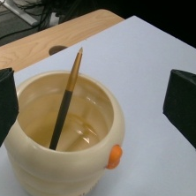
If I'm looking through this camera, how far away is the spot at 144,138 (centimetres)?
26.9 cm
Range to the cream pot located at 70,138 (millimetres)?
221 mm
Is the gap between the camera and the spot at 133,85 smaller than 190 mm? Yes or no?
no
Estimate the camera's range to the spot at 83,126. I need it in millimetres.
214 mm
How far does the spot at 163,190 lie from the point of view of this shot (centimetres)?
22.7 cm
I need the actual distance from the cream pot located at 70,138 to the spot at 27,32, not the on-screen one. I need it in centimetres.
153.8 cm
